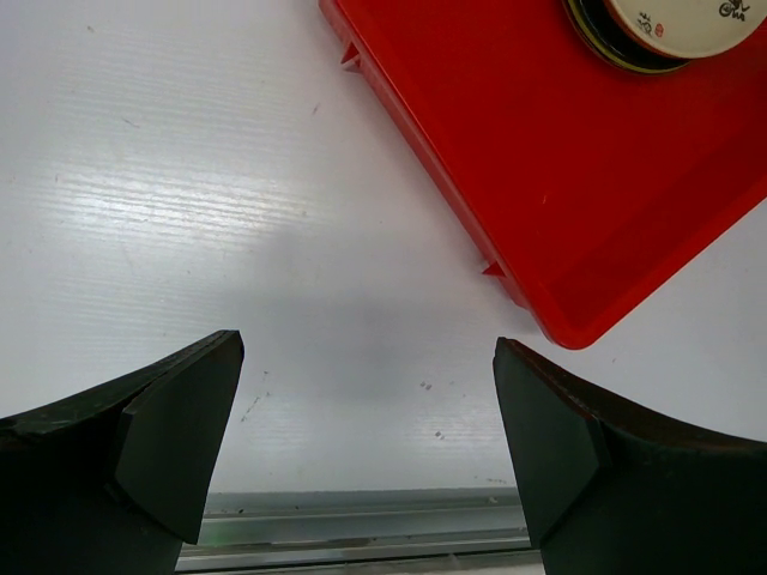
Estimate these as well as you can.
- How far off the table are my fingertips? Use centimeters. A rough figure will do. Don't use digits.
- Eighteen centimetres.
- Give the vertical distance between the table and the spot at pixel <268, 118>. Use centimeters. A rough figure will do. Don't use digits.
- Zero centimetres.
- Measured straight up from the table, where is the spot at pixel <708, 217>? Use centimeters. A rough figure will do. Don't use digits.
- Six centimetres.
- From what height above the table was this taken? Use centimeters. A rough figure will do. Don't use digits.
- Thirty-three centimetres.
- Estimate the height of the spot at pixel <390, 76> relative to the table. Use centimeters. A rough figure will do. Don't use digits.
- Eight centimetres.
